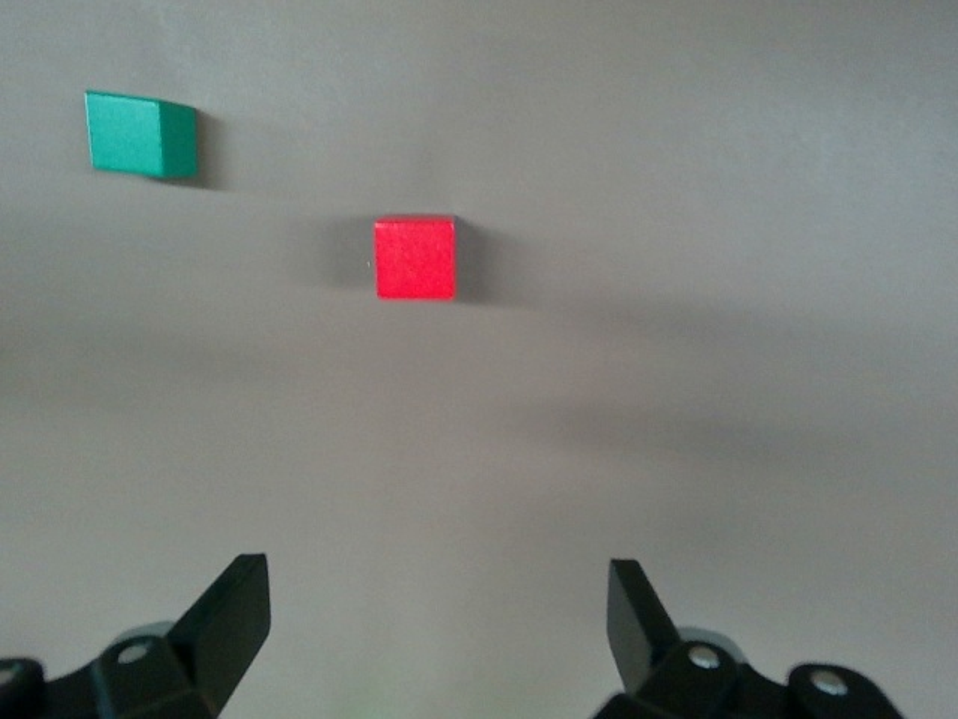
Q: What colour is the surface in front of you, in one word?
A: Grey
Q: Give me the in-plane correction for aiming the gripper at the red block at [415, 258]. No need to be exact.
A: 3 centimeters left and 10 centimeters up
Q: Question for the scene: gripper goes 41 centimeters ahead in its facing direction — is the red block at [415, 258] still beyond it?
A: No
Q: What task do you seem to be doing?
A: You seem to be getting ready to pick up a block with your open gripper.
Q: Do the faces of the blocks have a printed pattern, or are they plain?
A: Plain, solid colour
